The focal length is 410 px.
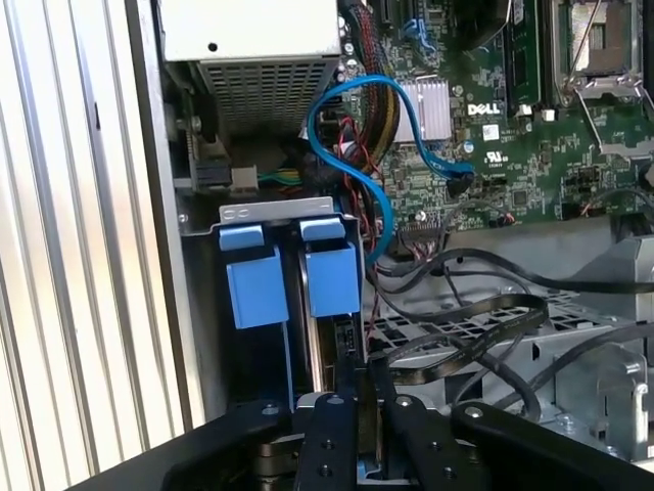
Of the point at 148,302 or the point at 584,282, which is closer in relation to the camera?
the point at 584,282

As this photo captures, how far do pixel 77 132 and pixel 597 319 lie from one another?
38.1cm

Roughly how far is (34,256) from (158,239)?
211 millimetres

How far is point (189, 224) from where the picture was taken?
15.2 centimetres

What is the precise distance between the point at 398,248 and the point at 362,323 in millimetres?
145

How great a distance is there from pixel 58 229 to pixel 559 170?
38.7 cm

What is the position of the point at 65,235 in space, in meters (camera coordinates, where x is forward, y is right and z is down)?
(0.292, -0.190, -0.011)

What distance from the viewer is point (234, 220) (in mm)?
154

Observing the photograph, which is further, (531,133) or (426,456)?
(531,133)

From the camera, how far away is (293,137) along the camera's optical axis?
257 millimetres

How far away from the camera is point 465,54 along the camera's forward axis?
0.988 ft

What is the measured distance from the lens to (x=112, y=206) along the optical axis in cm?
29.7

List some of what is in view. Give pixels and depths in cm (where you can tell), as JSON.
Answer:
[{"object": "disk", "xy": [331, 279], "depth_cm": 16.2}, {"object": "motherboard", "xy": [511, 123], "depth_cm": 31.2}, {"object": "blue cable", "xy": [316, 135]}, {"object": "flat black wire", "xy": [460, 312]}]

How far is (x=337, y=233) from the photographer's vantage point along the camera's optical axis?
15.8 centimetres

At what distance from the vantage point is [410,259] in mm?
309

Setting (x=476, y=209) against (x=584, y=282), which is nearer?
(x=584, y=282)

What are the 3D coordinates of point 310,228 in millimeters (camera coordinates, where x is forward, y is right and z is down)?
(156, -6, -9)

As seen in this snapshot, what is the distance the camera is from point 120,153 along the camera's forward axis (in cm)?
29.5
